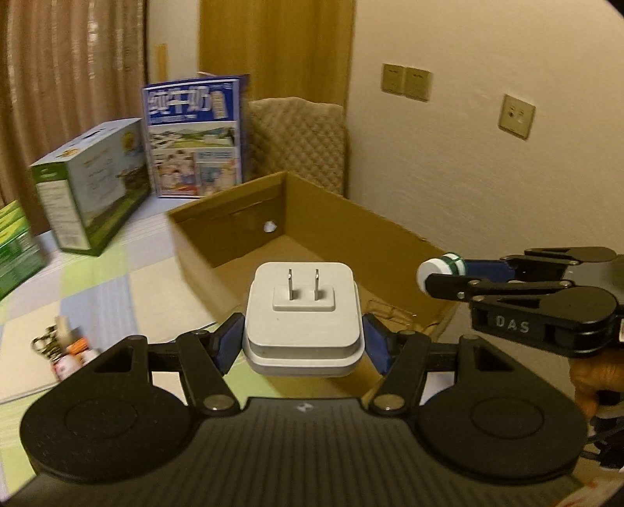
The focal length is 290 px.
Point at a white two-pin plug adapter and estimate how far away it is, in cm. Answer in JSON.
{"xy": [302, 316], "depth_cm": 13.3}
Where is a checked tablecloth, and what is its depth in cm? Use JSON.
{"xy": [101, 288], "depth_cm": 40.5}
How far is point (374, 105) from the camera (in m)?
0.818
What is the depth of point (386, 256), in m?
0.383
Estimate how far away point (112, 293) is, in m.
0.400
